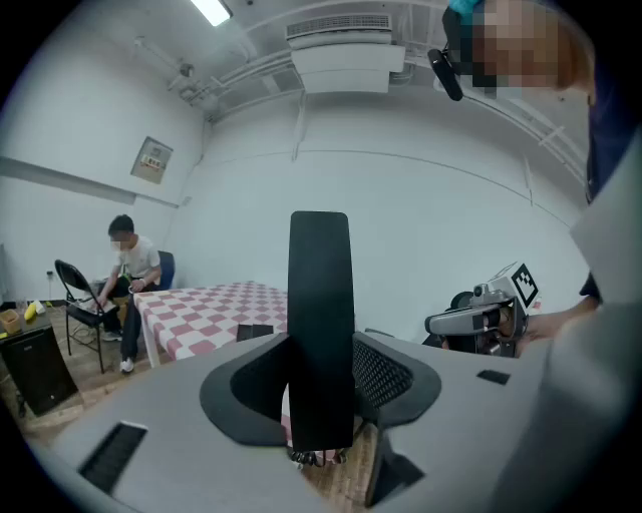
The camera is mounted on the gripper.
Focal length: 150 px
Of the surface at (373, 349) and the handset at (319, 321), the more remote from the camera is the handset at (319, 321).
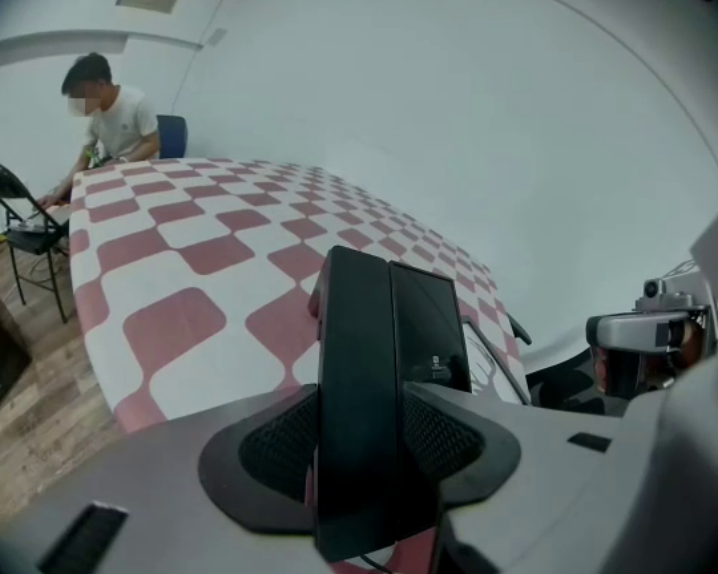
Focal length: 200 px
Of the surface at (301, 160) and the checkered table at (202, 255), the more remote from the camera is the surface at (301, 160).
